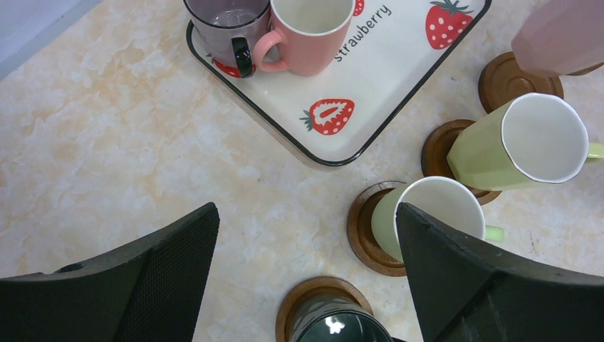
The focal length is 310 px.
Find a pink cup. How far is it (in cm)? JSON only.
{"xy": [311, 21], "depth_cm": 33.5}
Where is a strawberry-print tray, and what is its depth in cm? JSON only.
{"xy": [330, 110], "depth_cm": 38.2}
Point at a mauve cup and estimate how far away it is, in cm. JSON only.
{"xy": [240, 14], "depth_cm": 38.4}
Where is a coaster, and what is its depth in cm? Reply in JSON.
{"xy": [441, 139], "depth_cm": 38.0}
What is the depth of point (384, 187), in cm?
36.7
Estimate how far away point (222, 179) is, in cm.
36.0
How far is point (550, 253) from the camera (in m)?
0.38
